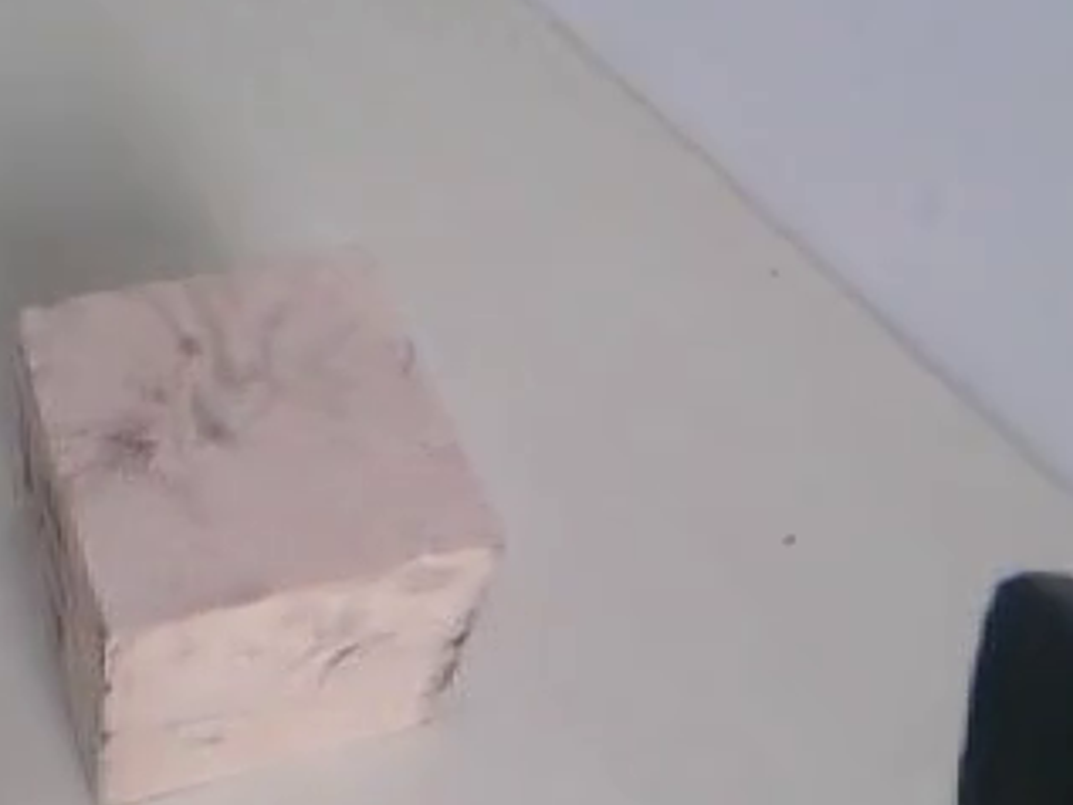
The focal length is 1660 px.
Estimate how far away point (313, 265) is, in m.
0.354
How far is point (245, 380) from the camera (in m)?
0.333
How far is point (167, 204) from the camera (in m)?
0.472
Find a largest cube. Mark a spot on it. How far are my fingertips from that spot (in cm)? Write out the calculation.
Where the fingertips would meet: at (296, 668), depth ≈ 12.0 cm
Largest cube: at (245, 465), depth ≈ 31.9 cm
Ahead = object depth - fingertip depth = 31.9 - 12.0 = 19.9 cm
Right of the fingertips ≈ -1.1 cm
Down from the fingertips ≈ 1.4 cm
Total distance = √(ahead² + right² + down²) = √(19.9² + (-1.1)² + 1.4²) = 20.0 cm
